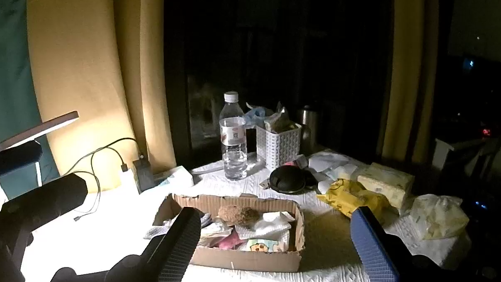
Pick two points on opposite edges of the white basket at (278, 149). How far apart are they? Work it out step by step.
Actual size: about 12.2 cm
Opposite edges: (256, 148), (299, 145)
Size in the image = sqrt((299 - 256)^2 + (148 - 145)^2) = 43 px
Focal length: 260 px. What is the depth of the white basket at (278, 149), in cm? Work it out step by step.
Depth = focal length * actual size / size in the image = 260 * 12.2 / 43 = 73.8 cm
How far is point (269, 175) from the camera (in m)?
0.68
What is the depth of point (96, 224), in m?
0.44
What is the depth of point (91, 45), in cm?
36.5
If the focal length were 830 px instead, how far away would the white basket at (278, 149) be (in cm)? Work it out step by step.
Depth = focal length * actual size / size in the image = 830 * 12.2 / 43 = 235.5 cm
